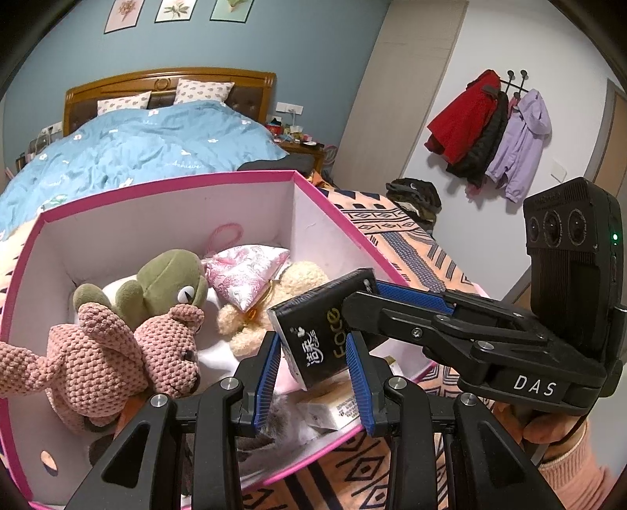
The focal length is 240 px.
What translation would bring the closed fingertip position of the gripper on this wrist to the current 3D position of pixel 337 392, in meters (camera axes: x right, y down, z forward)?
(0.016, 0.045, 0.022)

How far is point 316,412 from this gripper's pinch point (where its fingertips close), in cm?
6.5

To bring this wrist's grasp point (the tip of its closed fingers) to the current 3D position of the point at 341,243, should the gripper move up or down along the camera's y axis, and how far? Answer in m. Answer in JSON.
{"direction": "up", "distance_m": 0.066}

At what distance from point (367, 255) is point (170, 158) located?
83.0 centimetres

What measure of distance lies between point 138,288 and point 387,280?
0.195m

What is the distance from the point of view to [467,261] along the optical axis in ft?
4.420

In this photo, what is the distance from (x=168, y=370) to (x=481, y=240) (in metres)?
1.612

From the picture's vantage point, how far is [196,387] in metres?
0.133

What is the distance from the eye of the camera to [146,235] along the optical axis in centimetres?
20.5

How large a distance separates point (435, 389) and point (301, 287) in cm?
19.4

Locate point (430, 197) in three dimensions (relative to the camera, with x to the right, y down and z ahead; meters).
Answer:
(0.747, -0.517, 1.380)

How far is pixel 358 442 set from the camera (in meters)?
0.176

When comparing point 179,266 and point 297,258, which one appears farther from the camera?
point 297,258

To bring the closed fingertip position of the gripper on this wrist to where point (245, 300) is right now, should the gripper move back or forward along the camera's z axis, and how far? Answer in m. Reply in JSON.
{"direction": "forward", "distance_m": 0.066}

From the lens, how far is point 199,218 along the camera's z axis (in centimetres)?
23.4

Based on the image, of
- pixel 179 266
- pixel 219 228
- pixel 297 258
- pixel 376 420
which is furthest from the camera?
pixel 297 258

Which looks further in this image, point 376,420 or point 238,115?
point 238,115

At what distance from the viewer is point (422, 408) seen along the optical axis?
63 millimetres

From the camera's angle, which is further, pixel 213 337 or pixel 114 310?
pixel 213 337

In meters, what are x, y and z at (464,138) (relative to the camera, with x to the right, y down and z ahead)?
(0.864, -0.798, 1.026)

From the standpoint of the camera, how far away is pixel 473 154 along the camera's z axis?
1001mm

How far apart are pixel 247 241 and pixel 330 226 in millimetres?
121

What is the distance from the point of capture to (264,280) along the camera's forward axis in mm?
211

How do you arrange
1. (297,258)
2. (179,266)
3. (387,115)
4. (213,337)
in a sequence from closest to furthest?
(179,266) < (213,337) < (297,258) < (387,115)

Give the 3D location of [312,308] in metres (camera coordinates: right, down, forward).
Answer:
(-0.001, 0.016, 0.122)

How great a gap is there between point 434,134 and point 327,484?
1.600 meters

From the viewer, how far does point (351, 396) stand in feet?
0.495
